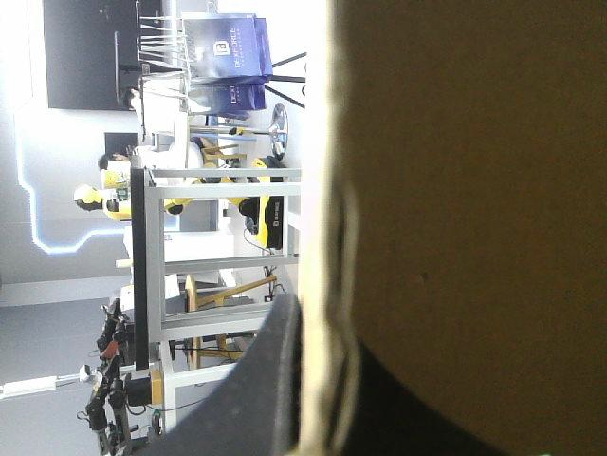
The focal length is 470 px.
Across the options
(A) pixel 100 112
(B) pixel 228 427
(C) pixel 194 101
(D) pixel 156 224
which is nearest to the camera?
(B) pixel 228 427

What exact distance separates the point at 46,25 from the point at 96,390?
3.93 meters

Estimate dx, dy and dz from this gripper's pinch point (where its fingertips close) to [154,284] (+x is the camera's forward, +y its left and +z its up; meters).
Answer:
(2.055, 0.673, -0.338)

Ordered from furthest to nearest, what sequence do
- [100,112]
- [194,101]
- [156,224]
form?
1. [100,112]
2. [194,101]
3. [156,224]

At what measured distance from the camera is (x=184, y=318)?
233.4 centimetres

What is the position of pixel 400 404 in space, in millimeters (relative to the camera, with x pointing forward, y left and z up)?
(70, -15, -30)

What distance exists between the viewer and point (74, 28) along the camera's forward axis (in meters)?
4.63

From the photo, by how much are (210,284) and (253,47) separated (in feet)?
9.62

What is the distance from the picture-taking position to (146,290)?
214.9 cm

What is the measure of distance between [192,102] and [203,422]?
3.10 metres

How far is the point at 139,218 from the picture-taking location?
2093mm

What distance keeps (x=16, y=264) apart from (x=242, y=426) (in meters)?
5.88

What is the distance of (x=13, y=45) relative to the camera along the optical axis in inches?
178.83

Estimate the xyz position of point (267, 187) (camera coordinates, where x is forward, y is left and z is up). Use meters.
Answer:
(2.315, 0.157, 0.084)

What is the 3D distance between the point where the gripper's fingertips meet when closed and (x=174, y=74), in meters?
3.35

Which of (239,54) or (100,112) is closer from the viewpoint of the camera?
(239,54)

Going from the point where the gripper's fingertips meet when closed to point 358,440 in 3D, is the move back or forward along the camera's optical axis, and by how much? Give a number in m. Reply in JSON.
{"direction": "back", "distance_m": 0.060}

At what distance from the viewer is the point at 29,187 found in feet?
16.05

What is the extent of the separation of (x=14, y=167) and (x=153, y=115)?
1794 mm

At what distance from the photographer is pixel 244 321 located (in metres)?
2.35

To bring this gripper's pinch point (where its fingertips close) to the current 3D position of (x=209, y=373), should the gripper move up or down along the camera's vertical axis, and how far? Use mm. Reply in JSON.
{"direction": "down", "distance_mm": 781}

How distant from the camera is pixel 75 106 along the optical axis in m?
4.82

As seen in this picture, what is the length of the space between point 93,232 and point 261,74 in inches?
125.23

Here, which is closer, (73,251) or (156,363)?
(156,363)

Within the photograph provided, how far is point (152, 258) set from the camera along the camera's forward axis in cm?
216.9

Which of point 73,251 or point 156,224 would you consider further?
point 73,251

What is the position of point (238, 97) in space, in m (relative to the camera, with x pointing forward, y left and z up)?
(3.049, 0.396, 0.697)
